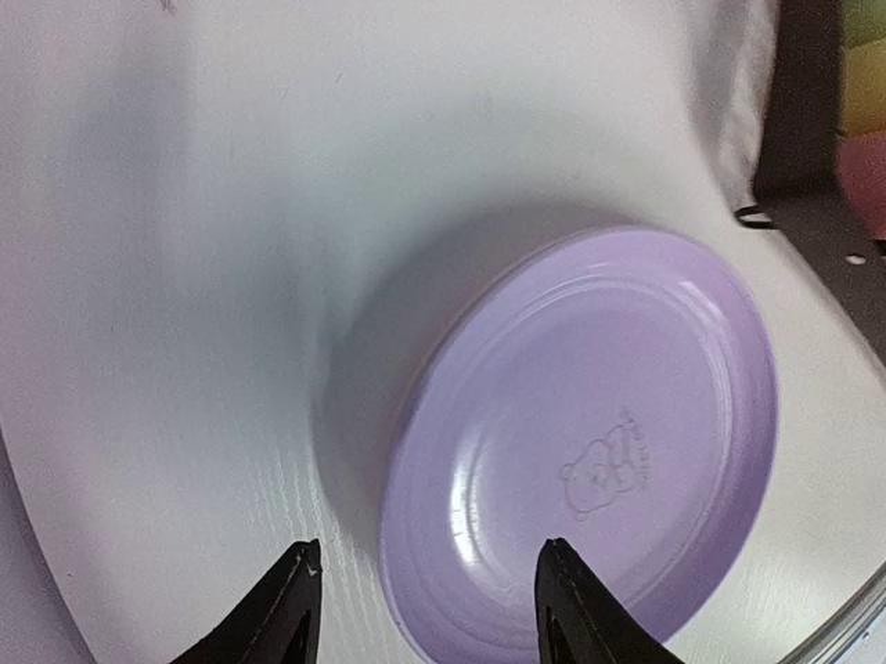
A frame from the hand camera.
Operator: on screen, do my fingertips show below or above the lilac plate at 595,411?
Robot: In the picture, the fingertips are below the lilac plate at 595,411.
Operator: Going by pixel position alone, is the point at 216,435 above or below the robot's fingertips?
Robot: The point at 216,435 appears above the robot's fingertips in the photo.
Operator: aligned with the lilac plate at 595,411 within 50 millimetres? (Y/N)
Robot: N.
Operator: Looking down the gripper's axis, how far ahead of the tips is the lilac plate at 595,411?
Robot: About 80 millimetres along the axis.
